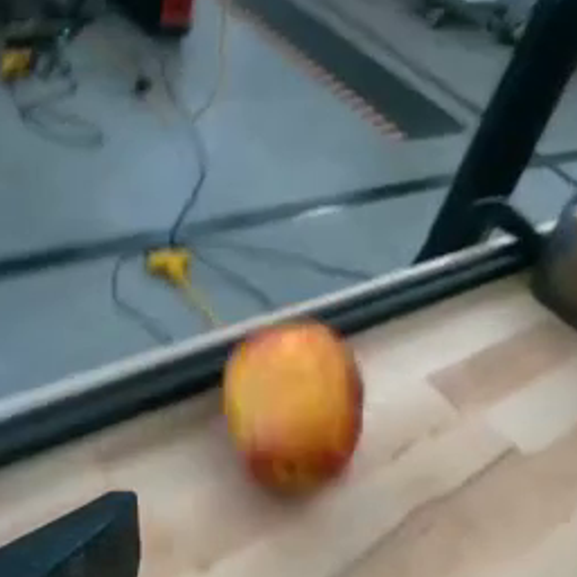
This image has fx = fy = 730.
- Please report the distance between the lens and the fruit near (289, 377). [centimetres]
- 36.8cm.
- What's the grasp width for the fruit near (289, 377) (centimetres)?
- The fruit near (289, 377): about 7.1cm.
